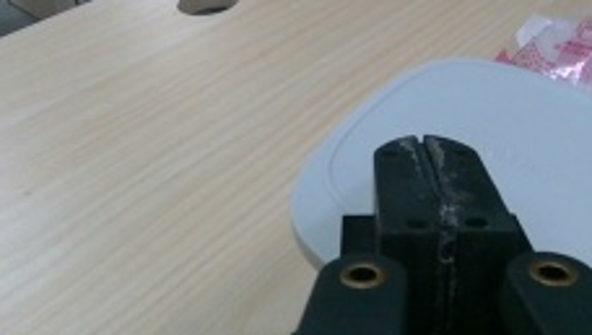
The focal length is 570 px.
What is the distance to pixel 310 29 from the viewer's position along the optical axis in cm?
41.7

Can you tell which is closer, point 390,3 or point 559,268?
point 559,268

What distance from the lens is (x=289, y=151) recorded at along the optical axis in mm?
316

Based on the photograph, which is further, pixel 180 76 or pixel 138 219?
pixel 180 76

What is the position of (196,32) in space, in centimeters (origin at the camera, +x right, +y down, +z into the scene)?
(-7.3, -10.1, 43.0)

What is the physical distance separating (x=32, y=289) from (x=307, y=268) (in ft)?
0.395

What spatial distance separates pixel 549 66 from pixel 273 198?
17.0cm

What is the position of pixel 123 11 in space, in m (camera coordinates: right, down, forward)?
(-0.135, -0.124, 0.465)

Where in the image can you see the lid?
(499,154)

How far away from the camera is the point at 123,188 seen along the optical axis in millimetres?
309

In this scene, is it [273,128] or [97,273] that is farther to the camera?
[273,128]

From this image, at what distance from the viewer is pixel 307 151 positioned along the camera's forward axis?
31.4 cm

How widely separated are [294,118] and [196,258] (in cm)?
10.9

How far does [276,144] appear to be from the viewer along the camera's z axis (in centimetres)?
32.2

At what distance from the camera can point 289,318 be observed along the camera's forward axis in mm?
238

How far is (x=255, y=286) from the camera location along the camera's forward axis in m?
0.252

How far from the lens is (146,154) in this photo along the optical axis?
32.8cm

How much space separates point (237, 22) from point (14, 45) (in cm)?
16.1
